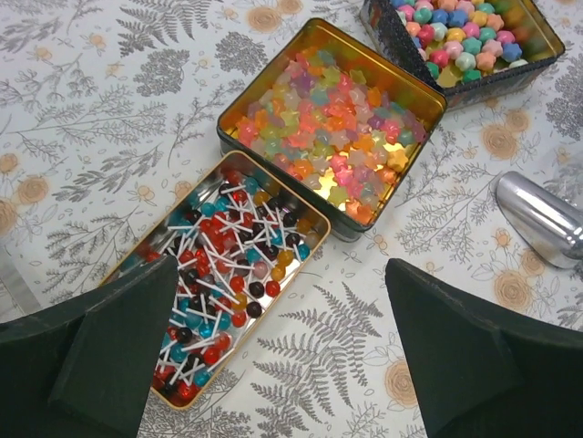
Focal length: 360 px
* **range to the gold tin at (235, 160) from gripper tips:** 7.9 in
